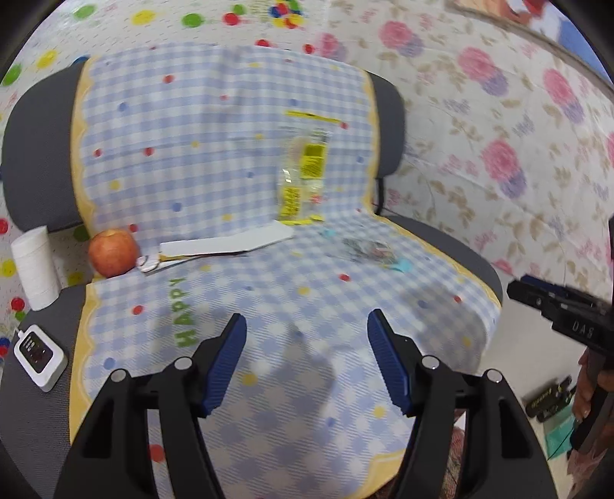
Query: How far away from the viewer does the spot at (419,166) sit?
Result: Roughly 582 mm.
Query: If I'm looking through this camera, how far away is the spot at (415,213)?
Result: Roughly 648 mm.
Query: How much distance separates the camera from the spot at (383,434)?
Result: Roughly 164 mm.
Query: Which of the two, the spot at (116,247) or the spot at (301,383), is further from the camera?
Result: The spot at (116,247).
Query: Could you tell me how far apart the spot at (301,383) and the spot at (116,247) really are?
Result: Roughly 292 mm.
